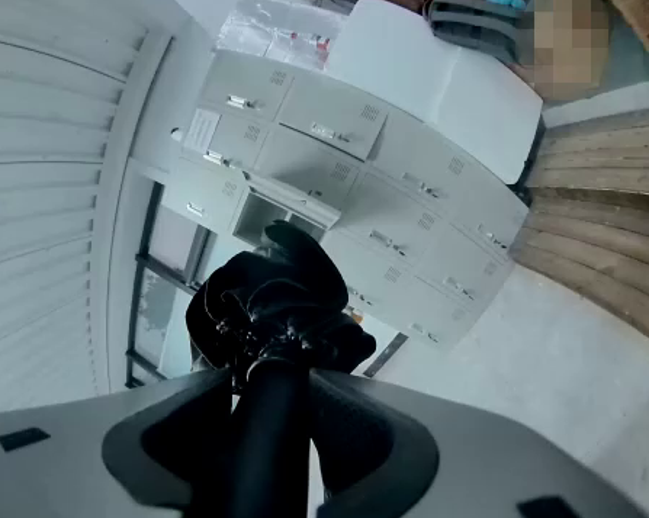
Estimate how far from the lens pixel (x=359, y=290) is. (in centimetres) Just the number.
111.5
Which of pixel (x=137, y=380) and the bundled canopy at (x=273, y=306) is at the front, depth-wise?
bundled canopy at (x=273, y=306)
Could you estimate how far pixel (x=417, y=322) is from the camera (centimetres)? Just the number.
115.1
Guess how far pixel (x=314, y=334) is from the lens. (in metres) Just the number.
0.123
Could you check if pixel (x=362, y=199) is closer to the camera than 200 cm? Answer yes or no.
yes
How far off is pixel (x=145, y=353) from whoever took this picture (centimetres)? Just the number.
236.6
